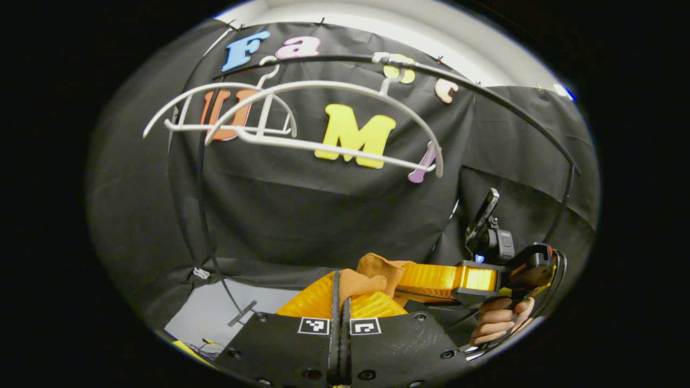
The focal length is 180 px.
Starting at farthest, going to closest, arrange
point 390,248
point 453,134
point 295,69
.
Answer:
point 390,248
point 453,134
point 295,69

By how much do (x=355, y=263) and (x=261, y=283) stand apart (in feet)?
2.22

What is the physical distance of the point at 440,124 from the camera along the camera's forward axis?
2.356ft

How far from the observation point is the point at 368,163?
2.434 ft

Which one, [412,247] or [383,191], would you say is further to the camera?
[412,247]

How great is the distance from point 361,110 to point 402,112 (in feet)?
0.65

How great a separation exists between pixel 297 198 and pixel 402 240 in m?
0.66

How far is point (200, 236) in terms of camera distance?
0.73 metres

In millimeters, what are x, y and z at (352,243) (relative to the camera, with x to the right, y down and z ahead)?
(41, 294, 915)

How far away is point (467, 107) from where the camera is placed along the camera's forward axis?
0.67 meters

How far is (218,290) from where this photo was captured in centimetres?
79.1

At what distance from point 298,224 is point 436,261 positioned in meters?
0.83

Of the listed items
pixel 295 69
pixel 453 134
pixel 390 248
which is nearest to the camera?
pixel 295 69

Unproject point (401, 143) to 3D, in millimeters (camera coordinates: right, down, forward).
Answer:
(273, -289, 760)

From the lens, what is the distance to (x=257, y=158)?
0.65 m

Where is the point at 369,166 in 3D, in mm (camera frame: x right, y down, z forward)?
(109, -154, 748)

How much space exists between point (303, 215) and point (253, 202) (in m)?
0.25

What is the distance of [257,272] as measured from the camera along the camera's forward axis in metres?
0.91

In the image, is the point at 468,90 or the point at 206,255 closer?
the point at 468,90

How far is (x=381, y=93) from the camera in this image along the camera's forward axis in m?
0.18

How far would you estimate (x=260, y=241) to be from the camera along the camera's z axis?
814 mm

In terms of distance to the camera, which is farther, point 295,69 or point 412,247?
point 412,247

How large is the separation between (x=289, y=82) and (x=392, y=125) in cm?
52.4
